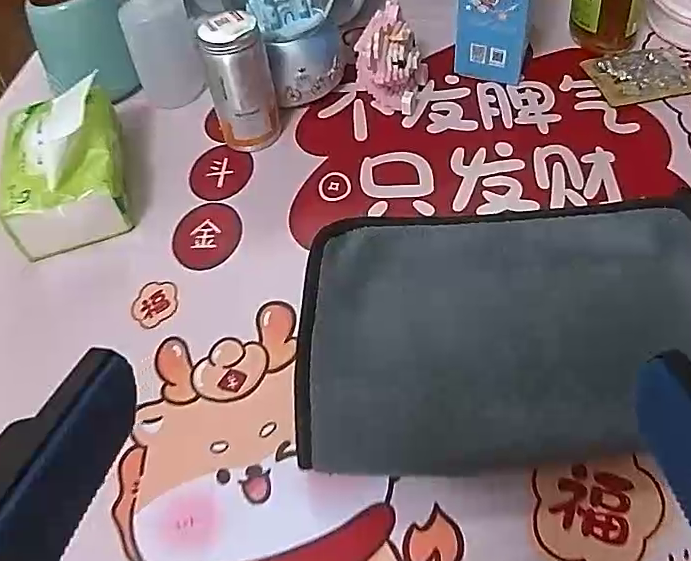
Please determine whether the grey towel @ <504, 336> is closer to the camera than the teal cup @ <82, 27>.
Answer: Yes.
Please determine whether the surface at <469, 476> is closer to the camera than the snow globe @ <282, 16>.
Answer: Yes.
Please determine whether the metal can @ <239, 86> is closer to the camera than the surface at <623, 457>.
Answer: No.
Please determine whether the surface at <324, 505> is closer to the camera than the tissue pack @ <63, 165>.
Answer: Yes.
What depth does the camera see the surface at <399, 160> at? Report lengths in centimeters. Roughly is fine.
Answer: 49 centimeters.
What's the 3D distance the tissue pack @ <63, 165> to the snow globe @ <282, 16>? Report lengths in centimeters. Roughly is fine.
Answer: 22 centimeters.
